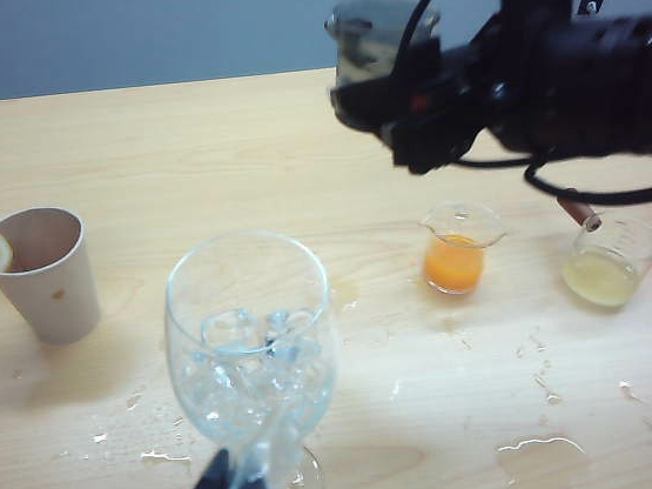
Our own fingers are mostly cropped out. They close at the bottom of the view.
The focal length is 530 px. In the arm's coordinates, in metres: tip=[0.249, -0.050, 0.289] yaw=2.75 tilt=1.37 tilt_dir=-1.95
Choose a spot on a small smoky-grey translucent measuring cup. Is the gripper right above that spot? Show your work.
Small smoky-grey translucent measuring cup: at (376, 45)
Going straight down, the gripper lands: below the image
Offset right in the image: about 0.055 m
Offset up in the image: about 0.253 m
Image right, in the arm's axes = (cos(yaw), sin(yaw)) = (cos(2.75), sin(2.75)) = (-0.924, 0.382)
Image up, in the arm's axes = (-sin(yaw), cos(yaw)) = (-0.382, -0.924)
Move = offset right * image right + offset up * image up = 0.055 * (-0.924, 0.382) + 0.253 * (-0.382, -0.924) = (-0.147, -0.213) m
Goal = tip + move = (0.249, -0.050) + (-0.147, -0.213) = (0.102, -0.263) m
Length of the move = sqrt((-0.147)^2 + (-0.213)^2) = 0.259 m
Lined up (within 0.02 m)? 0.259 >= 0.02, so no
